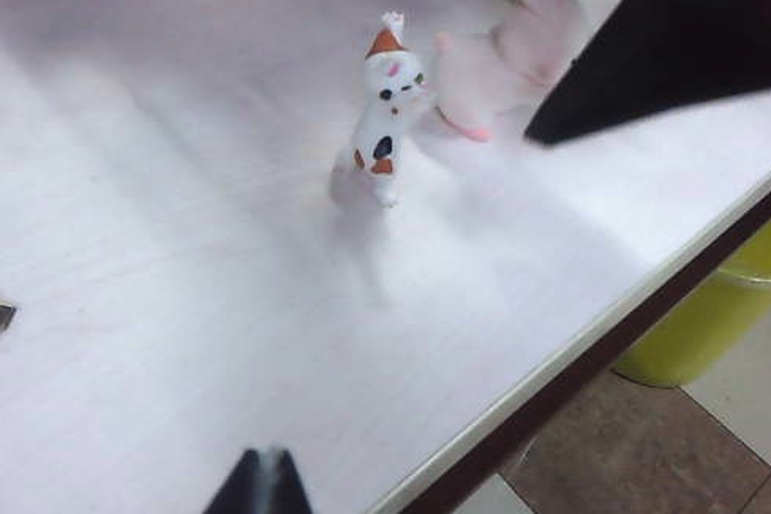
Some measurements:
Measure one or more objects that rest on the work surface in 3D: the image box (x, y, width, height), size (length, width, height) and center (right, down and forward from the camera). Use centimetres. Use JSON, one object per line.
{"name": "white cat figurine", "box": [346, 11, 88, 196], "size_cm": [3.1, 2.3, 5.1], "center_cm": [0.3, -4.6, 23.2]}

